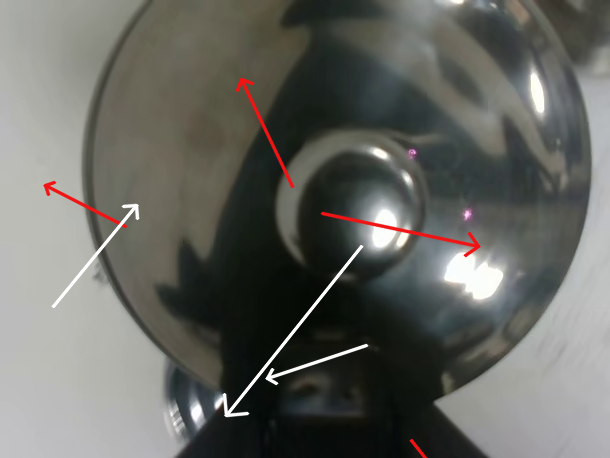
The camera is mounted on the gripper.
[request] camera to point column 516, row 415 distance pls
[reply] 0.210 m
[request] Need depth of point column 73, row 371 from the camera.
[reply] 0.294 m
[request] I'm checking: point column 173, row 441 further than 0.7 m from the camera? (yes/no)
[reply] No
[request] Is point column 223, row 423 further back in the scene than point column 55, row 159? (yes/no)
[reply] No
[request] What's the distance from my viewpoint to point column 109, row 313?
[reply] 0.275 m
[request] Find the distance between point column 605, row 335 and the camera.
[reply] 0.191 m
